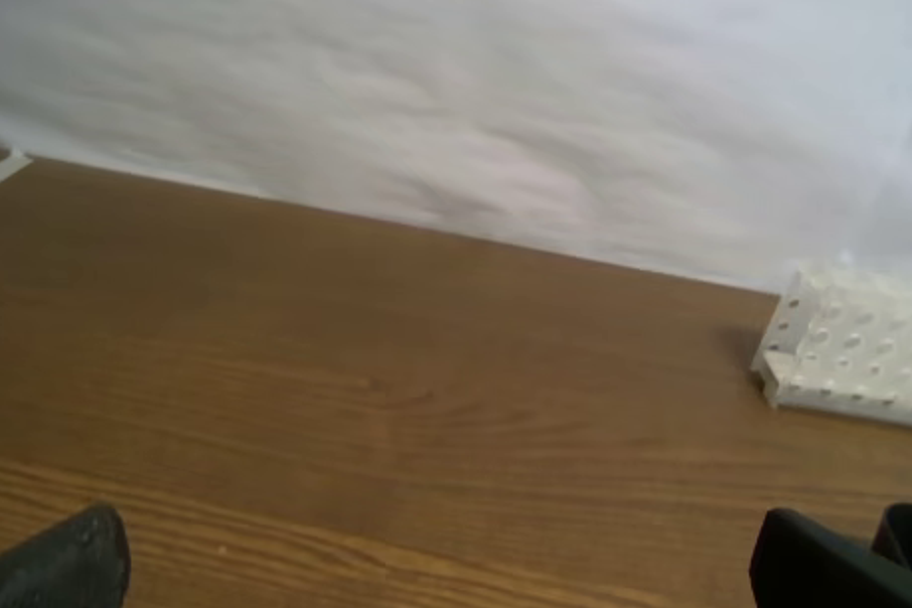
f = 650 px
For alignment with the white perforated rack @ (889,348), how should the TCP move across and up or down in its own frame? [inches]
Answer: right by 11.6 inches, down by 5.4 inches
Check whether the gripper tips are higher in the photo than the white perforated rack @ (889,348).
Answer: no
